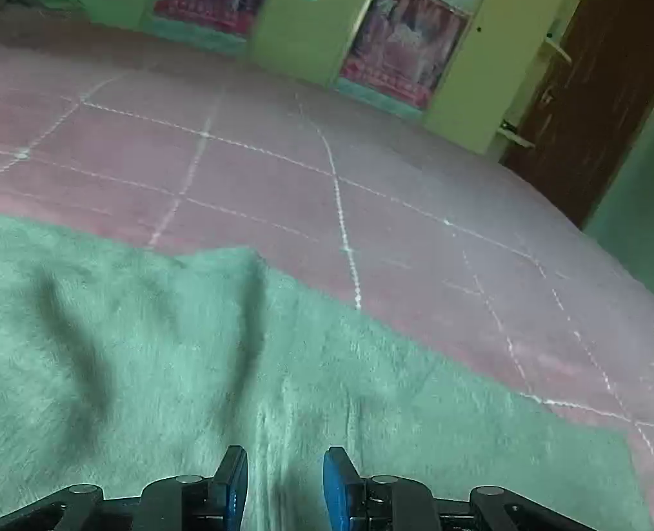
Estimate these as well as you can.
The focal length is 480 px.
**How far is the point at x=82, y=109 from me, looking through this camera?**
0.460 m

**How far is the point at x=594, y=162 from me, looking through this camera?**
2.628 m

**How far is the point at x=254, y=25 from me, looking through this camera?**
1.674 m

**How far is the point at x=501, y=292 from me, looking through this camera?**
0.490 m

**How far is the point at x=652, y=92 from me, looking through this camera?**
2.383 m

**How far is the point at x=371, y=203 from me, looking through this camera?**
0.533 m

